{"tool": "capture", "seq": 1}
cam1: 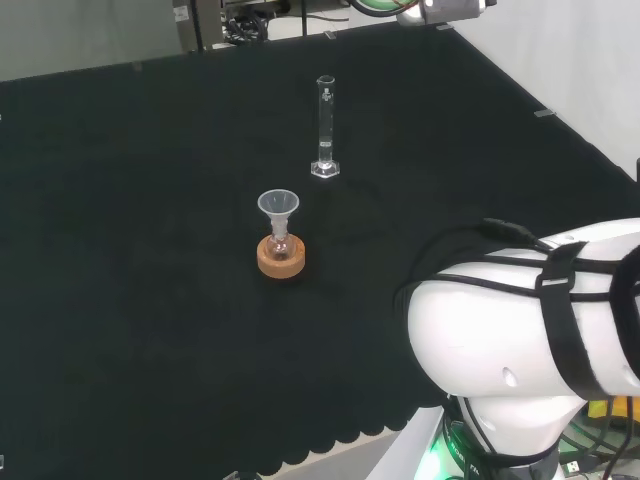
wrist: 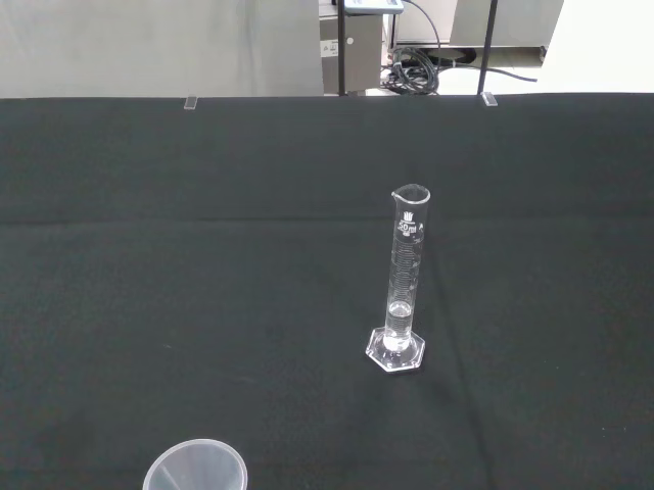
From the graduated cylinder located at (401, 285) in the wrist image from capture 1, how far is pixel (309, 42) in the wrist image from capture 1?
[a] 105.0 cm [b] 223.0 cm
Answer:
[a]
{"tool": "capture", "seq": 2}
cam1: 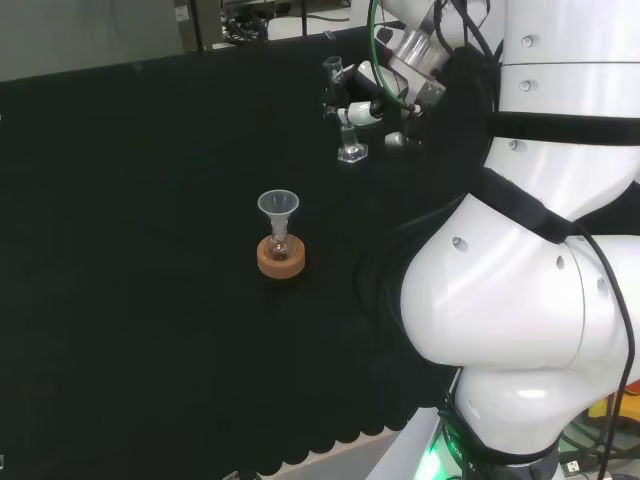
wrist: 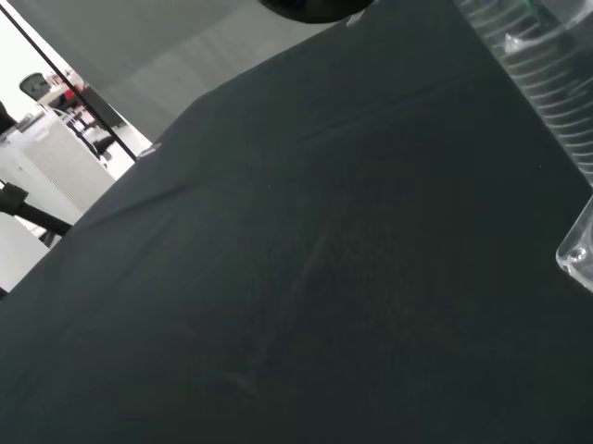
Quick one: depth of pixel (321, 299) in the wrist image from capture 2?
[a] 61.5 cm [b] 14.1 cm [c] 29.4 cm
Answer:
[c]
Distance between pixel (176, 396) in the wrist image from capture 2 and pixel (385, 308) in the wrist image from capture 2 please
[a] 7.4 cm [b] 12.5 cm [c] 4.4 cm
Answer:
[b]
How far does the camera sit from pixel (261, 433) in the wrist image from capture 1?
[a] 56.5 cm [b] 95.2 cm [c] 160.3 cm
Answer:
[a]
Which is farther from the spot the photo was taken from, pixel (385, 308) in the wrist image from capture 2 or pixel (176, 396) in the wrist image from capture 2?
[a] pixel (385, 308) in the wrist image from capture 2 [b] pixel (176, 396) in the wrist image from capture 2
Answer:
[b]
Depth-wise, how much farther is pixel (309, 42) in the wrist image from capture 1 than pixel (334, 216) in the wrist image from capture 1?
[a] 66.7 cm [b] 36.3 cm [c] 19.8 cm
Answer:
[a]
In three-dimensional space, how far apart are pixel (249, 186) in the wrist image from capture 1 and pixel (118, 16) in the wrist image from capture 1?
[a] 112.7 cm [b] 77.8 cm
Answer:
[b]
